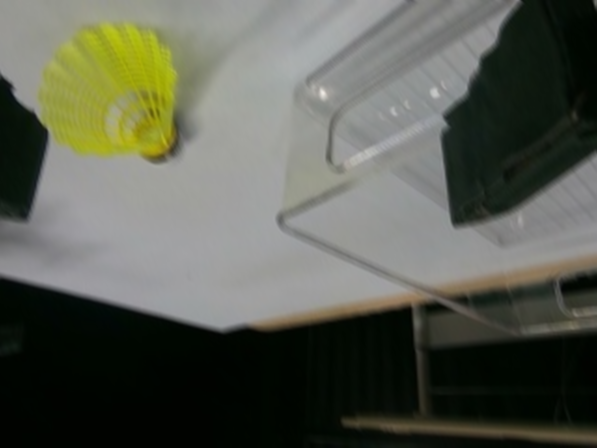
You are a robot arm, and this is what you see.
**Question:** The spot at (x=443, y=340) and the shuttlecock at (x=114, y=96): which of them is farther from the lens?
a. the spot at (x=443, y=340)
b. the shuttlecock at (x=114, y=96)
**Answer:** a

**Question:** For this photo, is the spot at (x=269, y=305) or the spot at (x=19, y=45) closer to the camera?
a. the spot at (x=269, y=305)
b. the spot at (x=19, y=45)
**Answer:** b

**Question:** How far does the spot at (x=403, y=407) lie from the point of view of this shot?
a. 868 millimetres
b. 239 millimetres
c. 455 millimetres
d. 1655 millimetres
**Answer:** d

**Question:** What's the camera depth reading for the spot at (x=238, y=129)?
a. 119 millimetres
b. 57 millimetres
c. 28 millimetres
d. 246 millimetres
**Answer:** d

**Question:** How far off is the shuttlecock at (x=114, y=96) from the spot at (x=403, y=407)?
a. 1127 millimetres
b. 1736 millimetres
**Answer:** b

